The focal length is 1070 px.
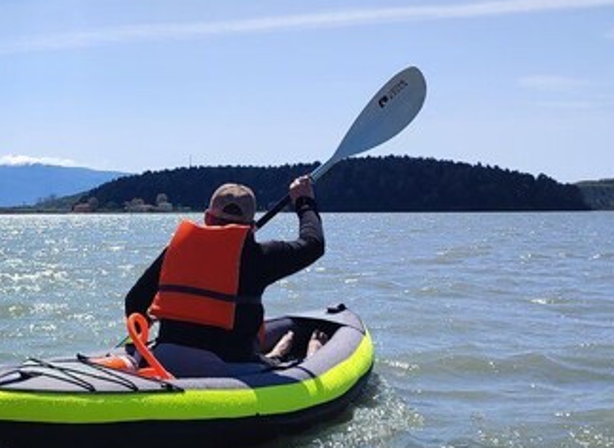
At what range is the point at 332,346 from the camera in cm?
859

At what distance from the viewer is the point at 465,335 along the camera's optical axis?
43.1 feet

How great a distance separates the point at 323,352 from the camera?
832cm

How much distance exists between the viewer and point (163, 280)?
697 centimetres

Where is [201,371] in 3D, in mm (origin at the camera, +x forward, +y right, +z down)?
(6751, -666, 921)

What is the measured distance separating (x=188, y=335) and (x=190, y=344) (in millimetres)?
62

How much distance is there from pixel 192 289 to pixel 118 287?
14.0m

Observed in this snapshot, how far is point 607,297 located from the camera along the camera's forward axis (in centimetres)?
1851

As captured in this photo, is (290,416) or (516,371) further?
(516,371)

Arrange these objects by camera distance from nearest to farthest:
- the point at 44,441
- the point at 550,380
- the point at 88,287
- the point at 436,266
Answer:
1. the point at 44,441
2. the point at 550,380
3. the point at 88,287
4. the point at 436,266

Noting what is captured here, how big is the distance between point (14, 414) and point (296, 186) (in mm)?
2788

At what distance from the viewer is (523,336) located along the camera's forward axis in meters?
13.1

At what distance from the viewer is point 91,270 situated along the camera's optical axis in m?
26.0

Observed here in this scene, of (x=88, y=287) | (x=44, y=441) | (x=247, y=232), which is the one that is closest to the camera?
(x=44, y=441)

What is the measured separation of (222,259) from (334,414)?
61.8 inches

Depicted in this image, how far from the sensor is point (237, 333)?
23.4ft

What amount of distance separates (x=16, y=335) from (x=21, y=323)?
1.27 metres

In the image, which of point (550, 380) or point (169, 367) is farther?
point (550, 380)

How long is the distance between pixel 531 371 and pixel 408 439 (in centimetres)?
333

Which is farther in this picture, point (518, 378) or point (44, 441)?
point (518, 378)

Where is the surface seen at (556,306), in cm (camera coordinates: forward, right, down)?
(1676, 363, 120)

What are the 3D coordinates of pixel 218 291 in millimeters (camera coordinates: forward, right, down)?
(6937, -574, 435)

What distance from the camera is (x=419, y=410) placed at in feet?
28.4
